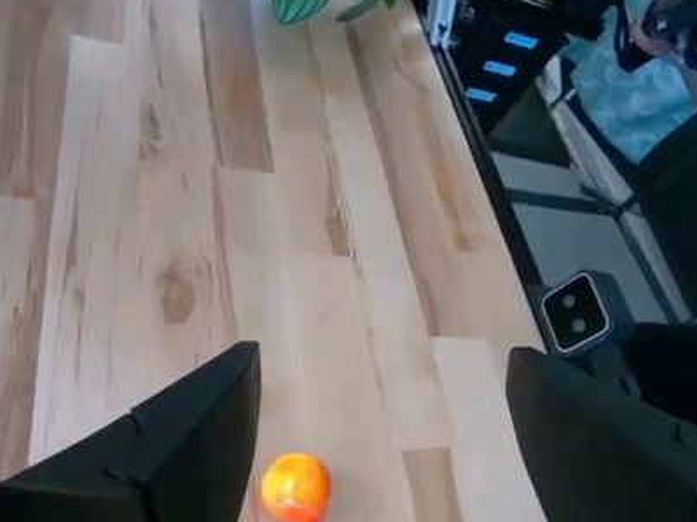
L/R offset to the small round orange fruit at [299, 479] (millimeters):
left by 27
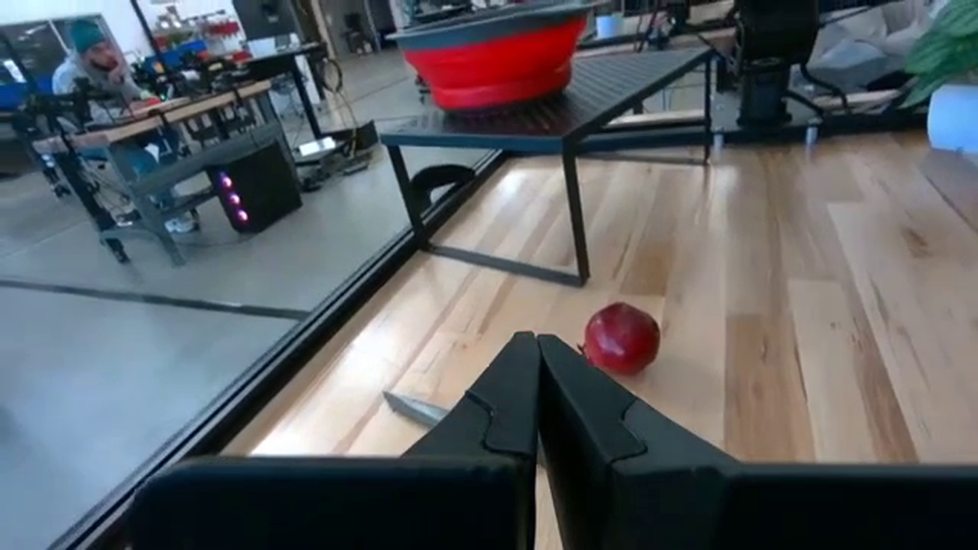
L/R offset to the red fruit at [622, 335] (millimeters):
right by 71
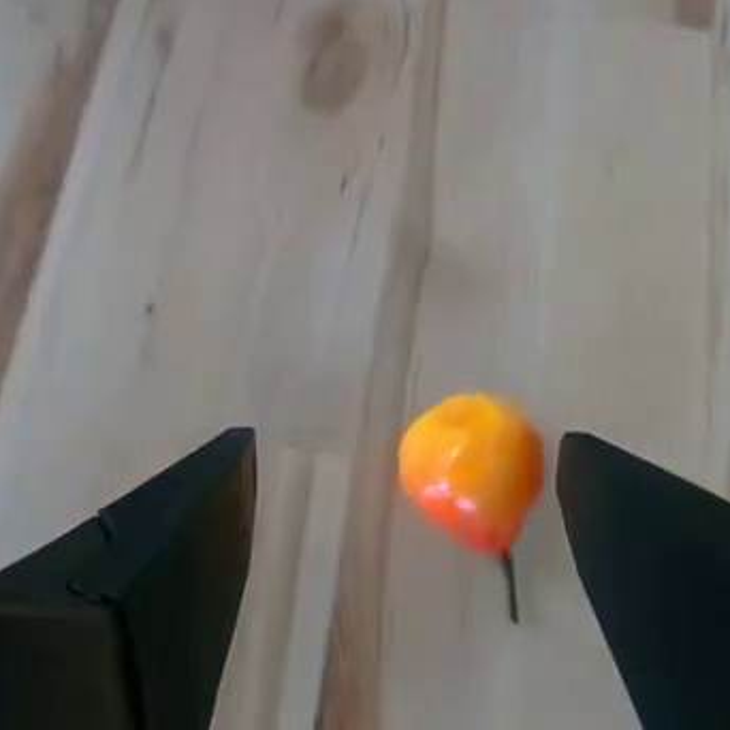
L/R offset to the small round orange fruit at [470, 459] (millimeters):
right by 16
